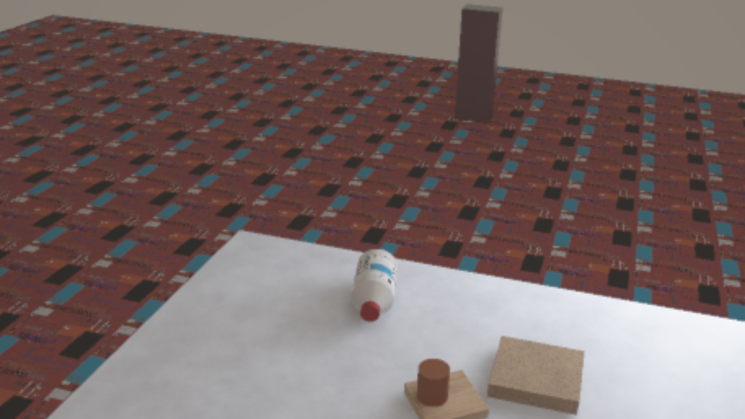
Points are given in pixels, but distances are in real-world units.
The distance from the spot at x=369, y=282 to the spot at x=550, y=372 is 30.5 cm.
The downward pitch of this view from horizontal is 28 deg.
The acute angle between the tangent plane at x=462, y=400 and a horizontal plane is 0 deg.
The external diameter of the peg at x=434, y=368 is 4.3 cm.
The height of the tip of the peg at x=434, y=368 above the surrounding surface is 4.8 cm.
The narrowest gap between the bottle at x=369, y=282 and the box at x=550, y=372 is 17.8 cm.
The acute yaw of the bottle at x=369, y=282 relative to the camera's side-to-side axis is 85 deg.
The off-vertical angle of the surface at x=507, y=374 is 90 deg.
